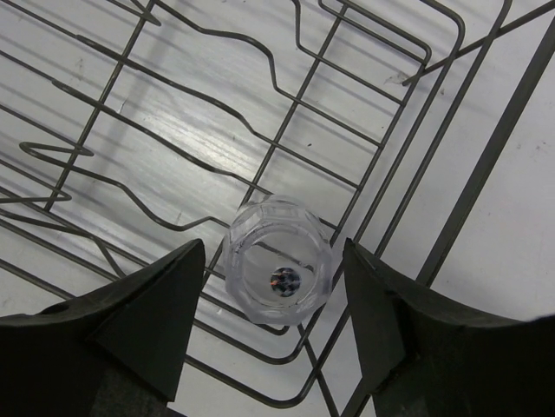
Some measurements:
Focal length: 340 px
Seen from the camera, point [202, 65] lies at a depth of 9.2 inches.
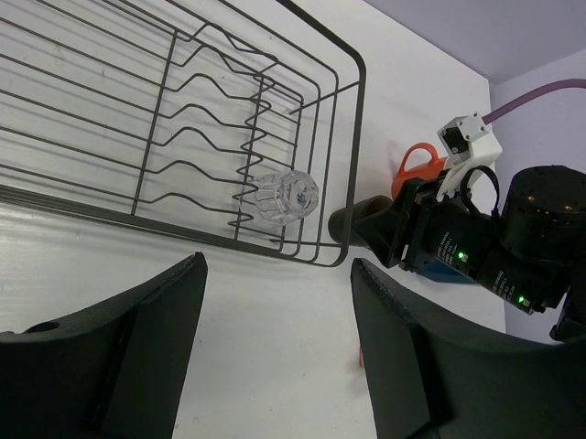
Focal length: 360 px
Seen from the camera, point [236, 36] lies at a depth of 17.6 inches.
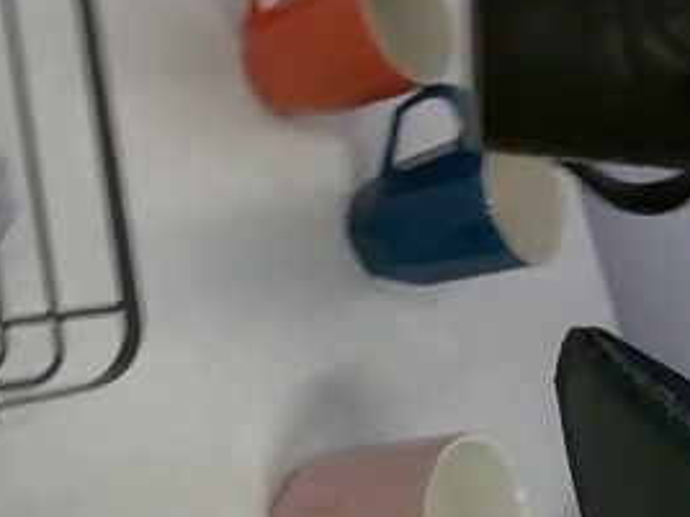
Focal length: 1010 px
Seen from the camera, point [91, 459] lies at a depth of 17.8 inches.
